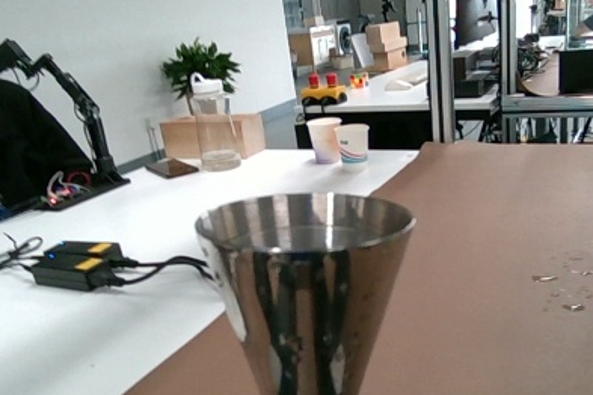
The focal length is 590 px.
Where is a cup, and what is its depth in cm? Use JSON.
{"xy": [323, 125], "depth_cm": 123.6}
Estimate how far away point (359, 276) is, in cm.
11.3
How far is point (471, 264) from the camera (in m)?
0.70
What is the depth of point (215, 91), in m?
1.25
